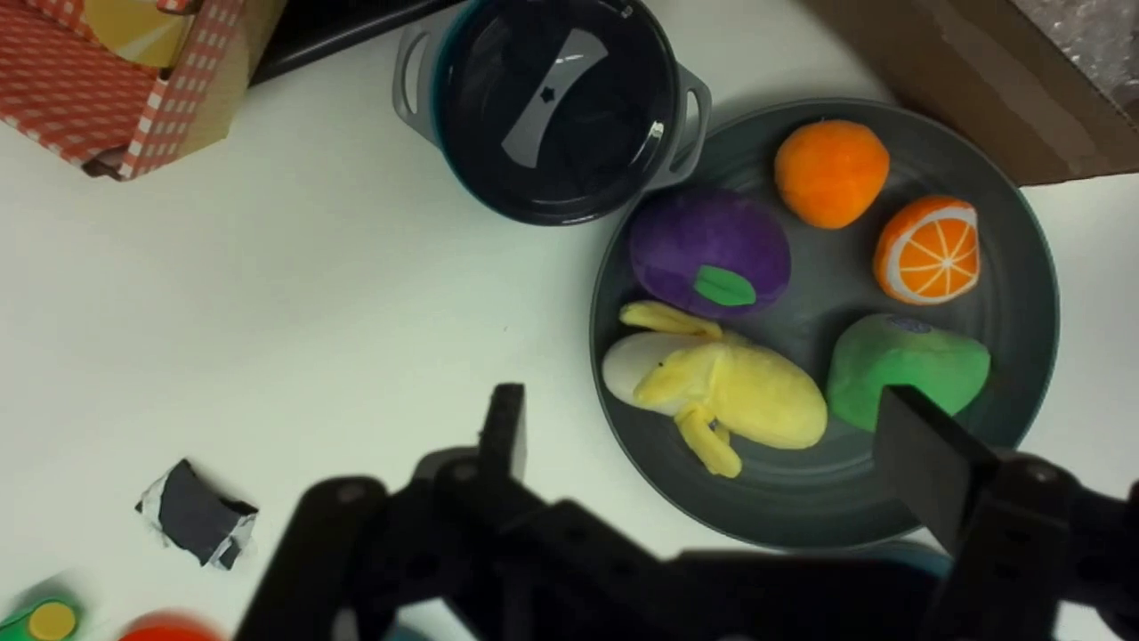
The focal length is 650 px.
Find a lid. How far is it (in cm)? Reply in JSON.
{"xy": [555, 81], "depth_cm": 28.4}
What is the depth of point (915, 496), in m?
0.141
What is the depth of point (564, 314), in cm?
39.6
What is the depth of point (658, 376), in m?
0.318
